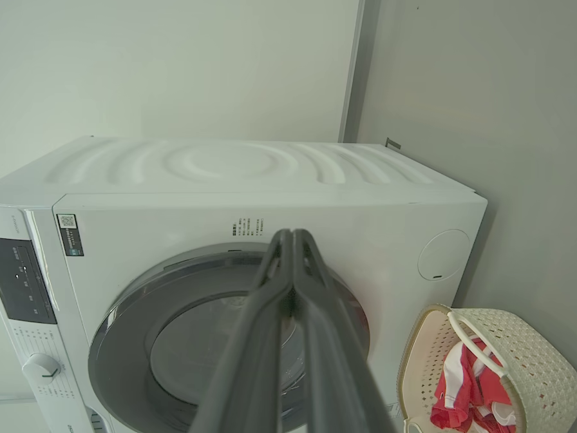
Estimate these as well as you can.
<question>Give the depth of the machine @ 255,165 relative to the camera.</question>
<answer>approximately 49.1 centimetres</answer>
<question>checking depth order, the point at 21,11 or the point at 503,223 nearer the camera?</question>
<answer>the point at 503,223</answer>
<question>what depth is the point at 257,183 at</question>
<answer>approximately 42.5 centimetres</answer>
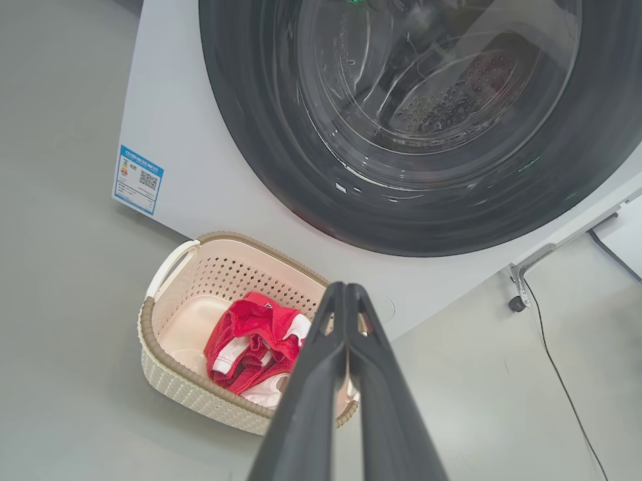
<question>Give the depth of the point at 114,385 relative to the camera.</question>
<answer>approximately 41.0 centimetres</answer>
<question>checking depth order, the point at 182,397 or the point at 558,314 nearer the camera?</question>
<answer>the point at 182,397</answer>
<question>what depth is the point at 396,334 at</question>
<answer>approximately 62.7 centimetres</answer>
